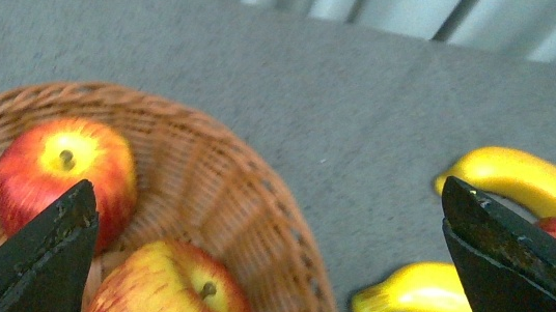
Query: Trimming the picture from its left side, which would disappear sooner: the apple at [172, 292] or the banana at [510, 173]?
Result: The apple
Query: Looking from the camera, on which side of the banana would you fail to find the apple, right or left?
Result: Right
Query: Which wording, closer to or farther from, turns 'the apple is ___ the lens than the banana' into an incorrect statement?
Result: Farther from
